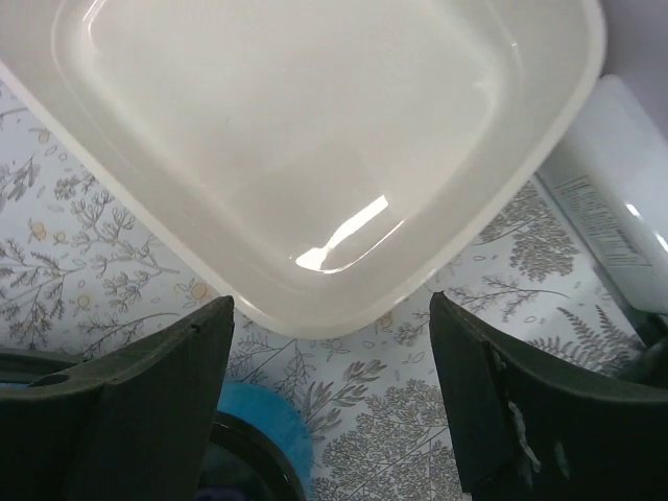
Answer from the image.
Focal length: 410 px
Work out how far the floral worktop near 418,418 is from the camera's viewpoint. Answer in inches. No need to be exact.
12 in.
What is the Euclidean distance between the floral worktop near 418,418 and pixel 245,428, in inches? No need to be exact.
6 in.
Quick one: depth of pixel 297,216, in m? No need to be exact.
0.31 m.
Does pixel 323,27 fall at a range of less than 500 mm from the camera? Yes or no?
Yes.
